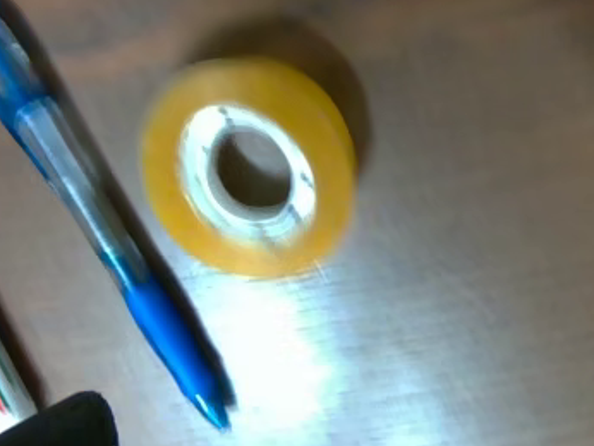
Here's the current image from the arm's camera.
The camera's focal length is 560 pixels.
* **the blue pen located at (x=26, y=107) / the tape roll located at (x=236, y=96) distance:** 59 millimeters
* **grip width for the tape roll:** 54 millimeters
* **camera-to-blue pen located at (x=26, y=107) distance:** 145 millimeters
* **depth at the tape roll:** 135 millimeters
